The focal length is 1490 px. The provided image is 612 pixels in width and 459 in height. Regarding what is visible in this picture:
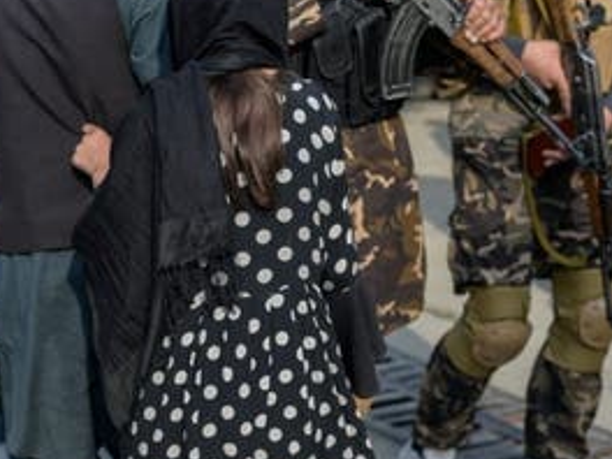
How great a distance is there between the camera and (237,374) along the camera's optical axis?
8.74ft

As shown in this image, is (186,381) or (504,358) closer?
(186,381)

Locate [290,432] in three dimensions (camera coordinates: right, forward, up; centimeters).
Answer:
(-3, 270, -37)

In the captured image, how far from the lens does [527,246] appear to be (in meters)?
4.05

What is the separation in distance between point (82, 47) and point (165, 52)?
168 mm

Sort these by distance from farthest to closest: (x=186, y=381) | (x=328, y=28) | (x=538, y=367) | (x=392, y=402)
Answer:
1. (x=392, y=402)
2. (x=538, y=367)
3. (x=328, y=28)
4. (x=186, y=381)

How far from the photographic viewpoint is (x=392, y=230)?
3.71 metres

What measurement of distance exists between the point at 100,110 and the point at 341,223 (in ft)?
1.92

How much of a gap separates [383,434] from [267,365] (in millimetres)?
2253

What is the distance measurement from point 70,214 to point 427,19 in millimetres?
1092

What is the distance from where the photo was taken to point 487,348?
4066mm

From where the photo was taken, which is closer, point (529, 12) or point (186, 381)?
point (186, 381)

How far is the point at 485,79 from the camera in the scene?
395cm

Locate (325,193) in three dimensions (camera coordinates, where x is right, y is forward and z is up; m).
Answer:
(0.04, 2.76, 0.07)

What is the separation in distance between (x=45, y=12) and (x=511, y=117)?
1523 millimetres

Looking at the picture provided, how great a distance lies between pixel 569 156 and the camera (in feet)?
13.0

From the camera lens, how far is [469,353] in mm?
4097

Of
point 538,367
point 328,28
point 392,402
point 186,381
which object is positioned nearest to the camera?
point 186,381

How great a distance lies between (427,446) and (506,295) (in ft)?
1.64

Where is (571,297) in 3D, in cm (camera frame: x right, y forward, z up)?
(73, 411, -19)

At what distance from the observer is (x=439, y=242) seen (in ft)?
24.8

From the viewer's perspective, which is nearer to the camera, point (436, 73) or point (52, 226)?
point (52, 226)

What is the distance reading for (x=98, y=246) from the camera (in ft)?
9.09
